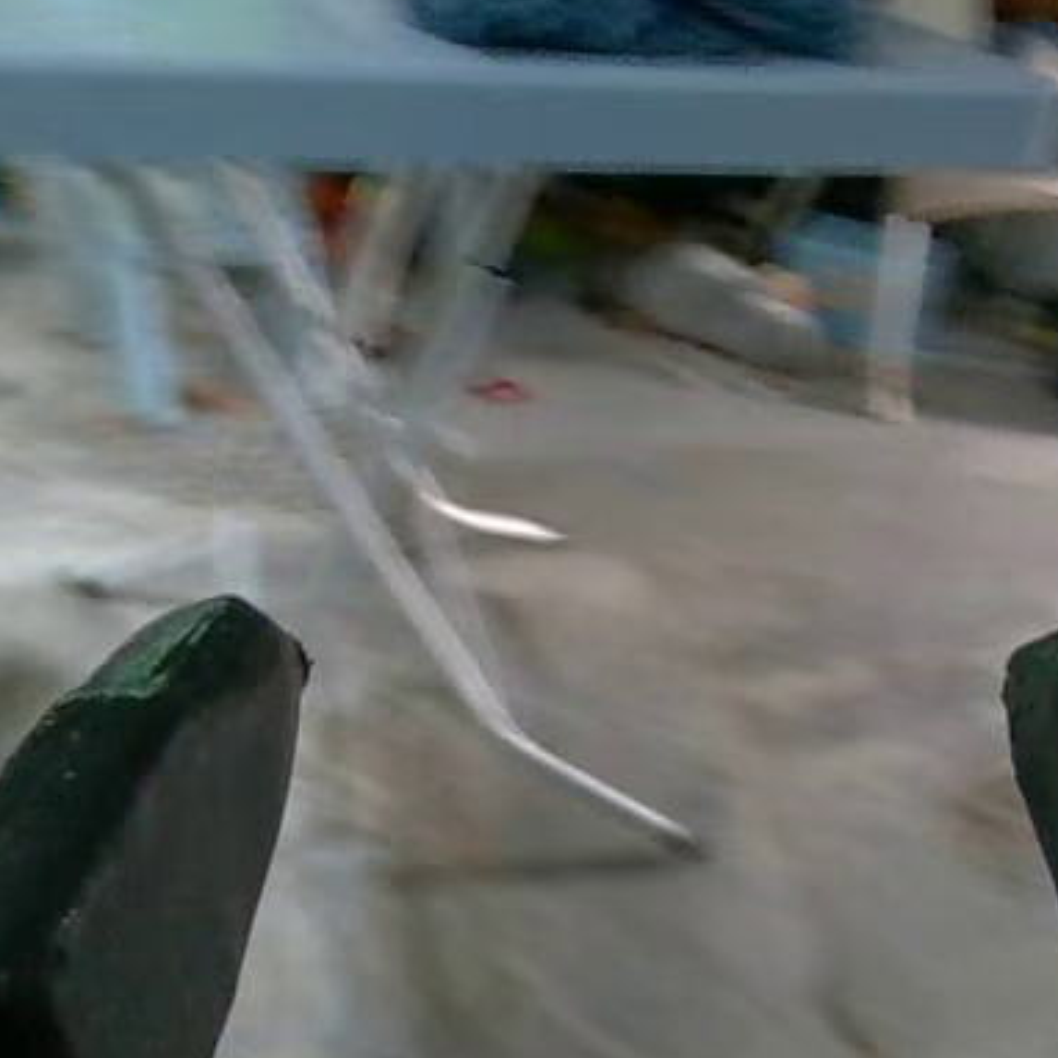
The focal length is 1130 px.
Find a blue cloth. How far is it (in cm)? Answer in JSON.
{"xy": [607, 18], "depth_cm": 55.3}
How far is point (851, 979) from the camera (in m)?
0.986
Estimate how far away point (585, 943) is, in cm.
98.9
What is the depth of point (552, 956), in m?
0.976
